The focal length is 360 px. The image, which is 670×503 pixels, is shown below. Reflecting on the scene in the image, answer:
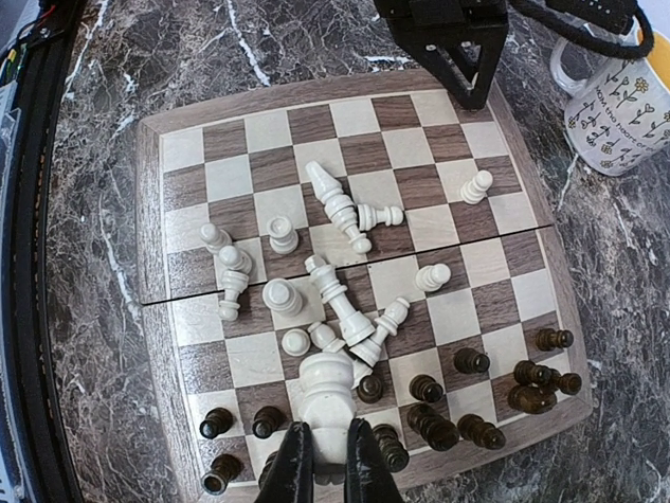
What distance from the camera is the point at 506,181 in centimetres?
23.5

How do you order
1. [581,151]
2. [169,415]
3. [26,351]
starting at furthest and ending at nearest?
[581,151], [26,351], [169,415]

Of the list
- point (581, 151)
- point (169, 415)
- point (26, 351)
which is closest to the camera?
point (169, 415)

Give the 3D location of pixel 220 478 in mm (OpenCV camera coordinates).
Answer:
(-59, 118, 158)

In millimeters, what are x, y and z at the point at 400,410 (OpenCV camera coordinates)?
(39, 93, 198)

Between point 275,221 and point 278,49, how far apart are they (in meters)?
0.186

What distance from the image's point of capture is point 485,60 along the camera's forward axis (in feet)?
0.597

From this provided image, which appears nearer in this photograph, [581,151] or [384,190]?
[384,190]

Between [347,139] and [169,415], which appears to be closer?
[169,415]

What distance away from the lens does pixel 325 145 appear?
0.773 feet

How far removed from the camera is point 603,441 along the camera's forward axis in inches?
8.50

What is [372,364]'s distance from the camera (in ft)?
0.623

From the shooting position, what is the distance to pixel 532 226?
0.228m

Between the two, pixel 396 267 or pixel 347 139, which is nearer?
pixel 396 267

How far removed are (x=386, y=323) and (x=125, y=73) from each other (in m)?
0.319

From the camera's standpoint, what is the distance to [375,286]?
0.702 ft

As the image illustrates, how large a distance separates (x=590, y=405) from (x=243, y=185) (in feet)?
0.940

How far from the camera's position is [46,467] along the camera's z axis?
0.630 feet

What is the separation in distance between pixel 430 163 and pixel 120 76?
0.291 meters

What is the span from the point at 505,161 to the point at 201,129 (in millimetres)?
219

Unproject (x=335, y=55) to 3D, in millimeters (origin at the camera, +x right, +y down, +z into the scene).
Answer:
(1, -171, 286)

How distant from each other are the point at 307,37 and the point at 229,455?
13.17 inches

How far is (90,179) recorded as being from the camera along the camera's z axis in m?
0.250
